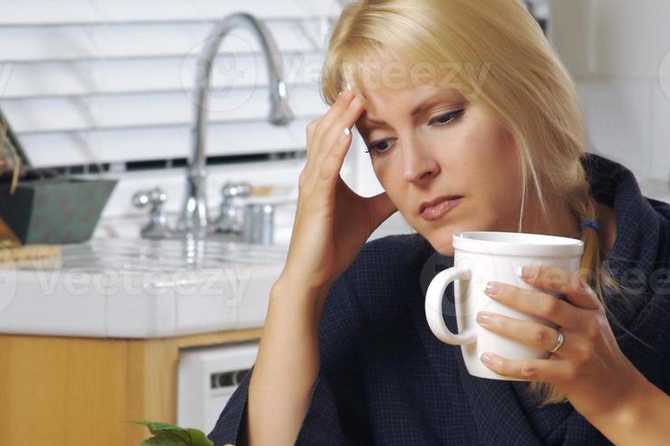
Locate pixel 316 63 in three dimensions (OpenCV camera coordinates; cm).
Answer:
(-4, -31, 591)

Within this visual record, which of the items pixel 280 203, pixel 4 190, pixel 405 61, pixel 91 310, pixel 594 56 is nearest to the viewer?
pixel 405 61

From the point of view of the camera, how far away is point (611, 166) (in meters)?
2.68

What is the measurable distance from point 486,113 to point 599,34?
4488mm

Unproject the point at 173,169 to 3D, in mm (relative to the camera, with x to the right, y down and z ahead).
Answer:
(-281, -93, 5341)

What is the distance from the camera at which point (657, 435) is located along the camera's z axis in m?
2.14

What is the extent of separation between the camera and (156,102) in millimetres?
5243

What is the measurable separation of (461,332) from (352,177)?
3955mm

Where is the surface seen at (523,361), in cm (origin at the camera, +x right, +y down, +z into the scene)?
(12, 9, 195)

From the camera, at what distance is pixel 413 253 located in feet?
9.14

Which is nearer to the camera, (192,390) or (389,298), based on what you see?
(389,298)

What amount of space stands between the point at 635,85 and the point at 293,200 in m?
1.41

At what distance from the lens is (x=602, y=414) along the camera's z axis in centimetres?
210

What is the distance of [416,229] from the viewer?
251 cm

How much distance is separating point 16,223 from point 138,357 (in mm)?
775

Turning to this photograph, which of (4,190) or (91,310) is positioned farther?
(4,190)

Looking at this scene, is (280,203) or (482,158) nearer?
(482,158)

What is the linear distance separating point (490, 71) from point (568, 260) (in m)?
0.55

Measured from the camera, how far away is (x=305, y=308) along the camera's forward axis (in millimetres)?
2640

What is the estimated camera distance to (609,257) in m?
2.51

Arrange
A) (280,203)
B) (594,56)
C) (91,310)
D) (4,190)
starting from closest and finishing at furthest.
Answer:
1. (91,310)
2. (4,190)
3. (280,203)
4. (594,56)

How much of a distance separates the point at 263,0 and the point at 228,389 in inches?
76.7

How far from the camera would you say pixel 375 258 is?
2.78m
